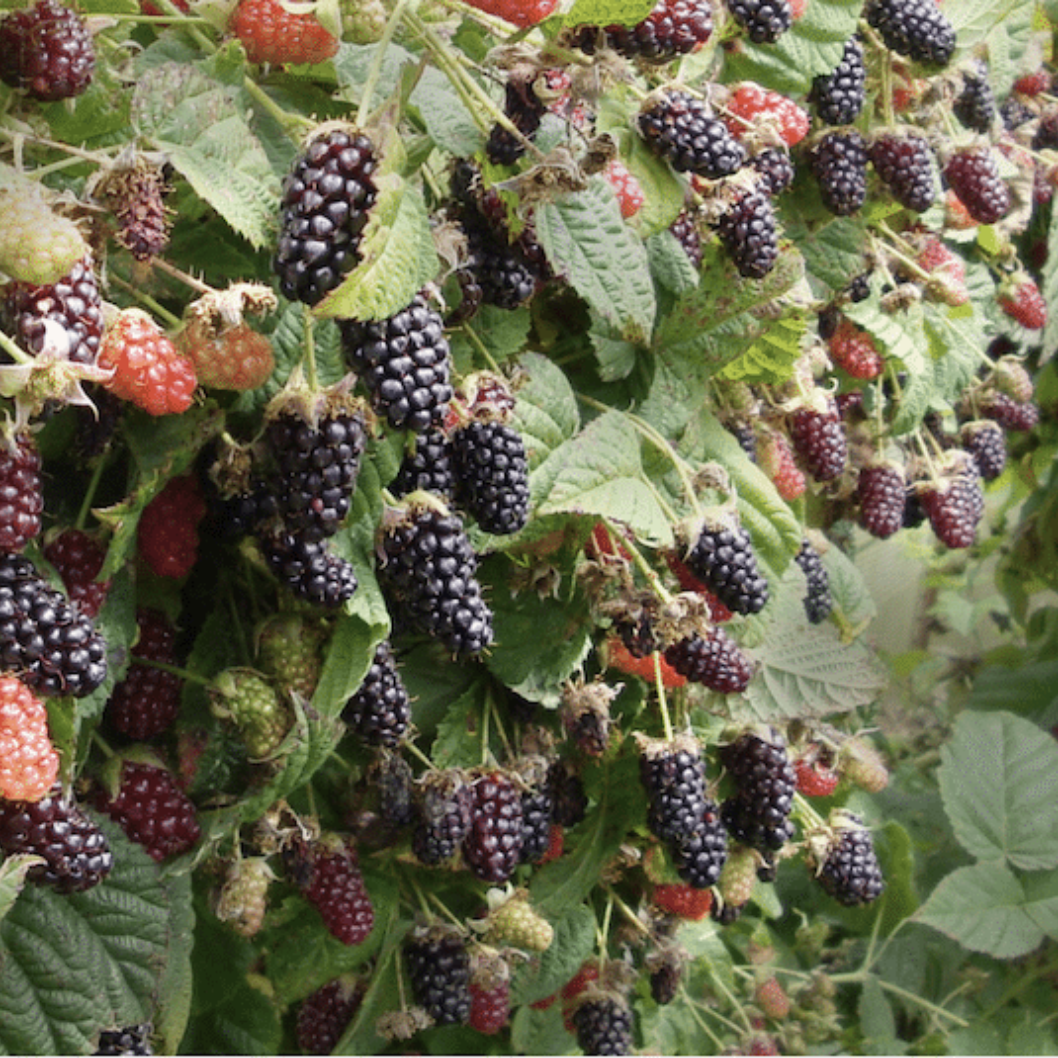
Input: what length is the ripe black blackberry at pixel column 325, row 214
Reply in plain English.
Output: 0.034 m.
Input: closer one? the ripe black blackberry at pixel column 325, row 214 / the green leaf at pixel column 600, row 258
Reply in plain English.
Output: The ripe black blackberry is in front.
